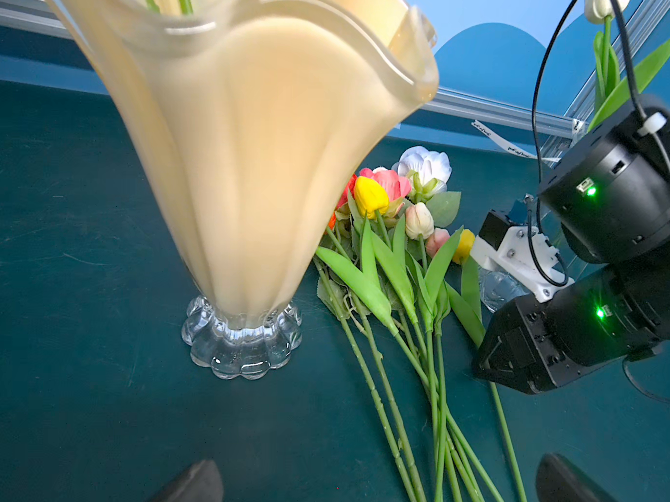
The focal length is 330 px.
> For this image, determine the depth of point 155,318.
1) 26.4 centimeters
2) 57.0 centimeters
1
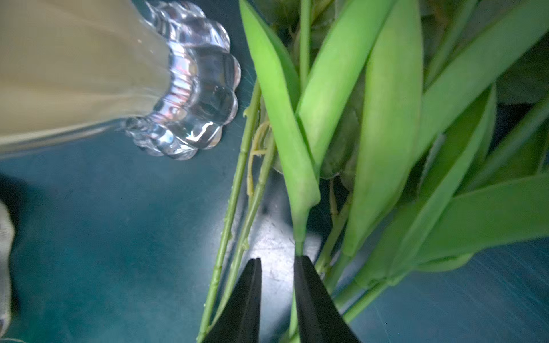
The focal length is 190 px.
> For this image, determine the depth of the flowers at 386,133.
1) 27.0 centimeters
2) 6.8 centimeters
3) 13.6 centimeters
2
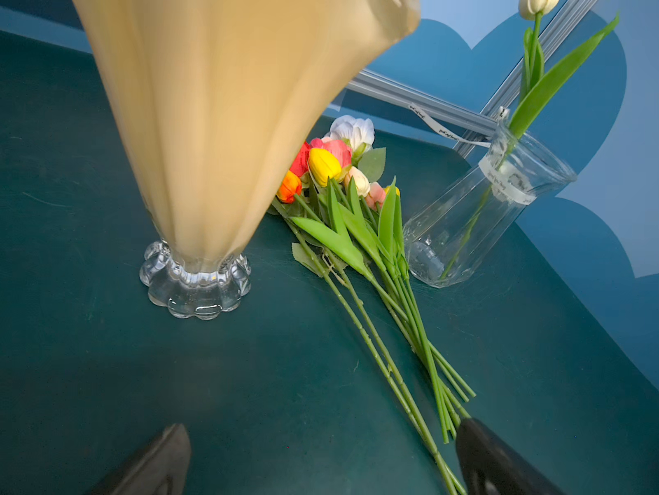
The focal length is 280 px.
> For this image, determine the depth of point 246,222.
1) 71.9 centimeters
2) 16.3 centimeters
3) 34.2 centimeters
2
